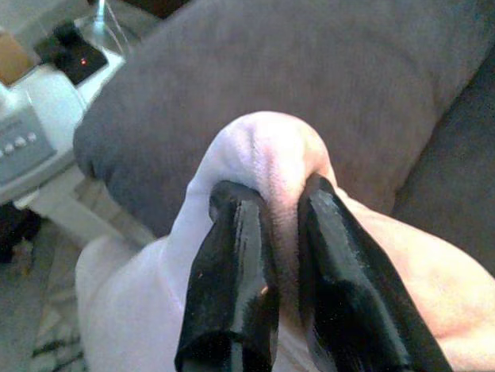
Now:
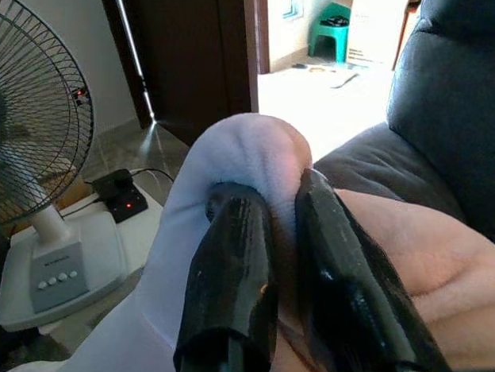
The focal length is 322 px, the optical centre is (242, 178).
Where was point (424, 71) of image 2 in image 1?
out of view
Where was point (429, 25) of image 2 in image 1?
out of view
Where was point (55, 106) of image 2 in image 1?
out of view
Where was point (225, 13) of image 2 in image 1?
out of view
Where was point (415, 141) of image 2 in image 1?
out of view
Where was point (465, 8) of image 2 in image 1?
out of view
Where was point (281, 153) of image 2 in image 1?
moved
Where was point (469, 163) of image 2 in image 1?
out of view
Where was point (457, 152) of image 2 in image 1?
out of view
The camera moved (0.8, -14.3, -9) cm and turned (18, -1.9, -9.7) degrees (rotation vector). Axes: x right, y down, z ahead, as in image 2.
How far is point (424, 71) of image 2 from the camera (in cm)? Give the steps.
Same point in image 1: out of view, so can't triangulate
Depth by eye ≈ 55.7 cm
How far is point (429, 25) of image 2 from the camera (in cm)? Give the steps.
Same point in image 1: out of view, so can't triangulate
Depth by eye ≈ 55.9 cm
